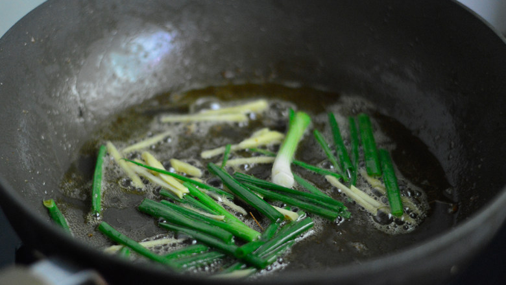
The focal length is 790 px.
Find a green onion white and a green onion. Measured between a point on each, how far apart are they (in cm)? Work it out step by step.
Green onion white: at (289, 150), depth ≈ 38.0 cm
Green onion: at (183, 179), depth ≈ 35.2 cm
Offset in the image plane ≈ 5.1 cm
Depth offset = 38.0 − 35.2 = 2.8 cm
Straight-line distance = √(offset in the image plane² + depth offset²) = √(5.1² + 2.8²) = 5.8 cm
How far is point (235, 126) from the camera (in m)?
0.405
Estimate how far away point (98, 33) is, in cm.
40.0
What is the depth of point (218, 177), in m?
0.367
